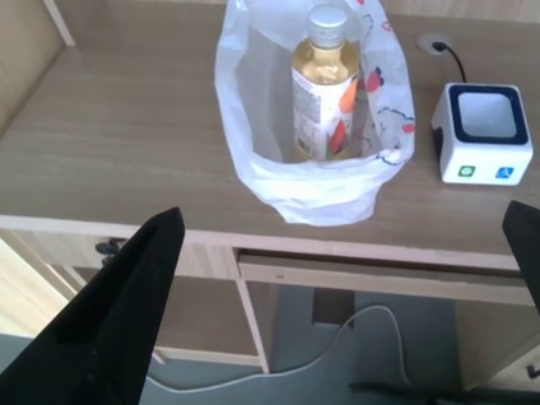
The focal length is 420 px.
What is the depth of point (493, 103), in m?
0.482
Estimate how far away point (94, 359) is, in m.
0.080
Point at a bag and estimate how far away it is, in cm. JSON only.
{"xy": [321, 192], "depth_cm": 40.4}
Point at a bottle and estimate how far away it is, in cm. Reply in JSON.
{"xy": [326, 56], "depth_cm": 39.6}
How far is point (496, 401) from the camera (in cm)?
102.2
